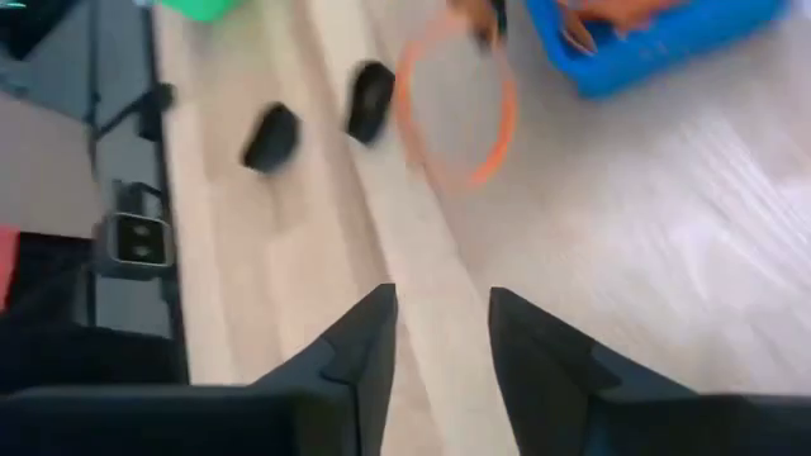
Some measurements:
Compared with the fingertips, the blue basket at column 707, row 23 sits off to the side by 11 centimeters to the right.
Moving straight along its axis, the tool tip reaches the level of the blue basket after 9 centimeters.
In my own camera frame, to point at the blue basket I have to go up.
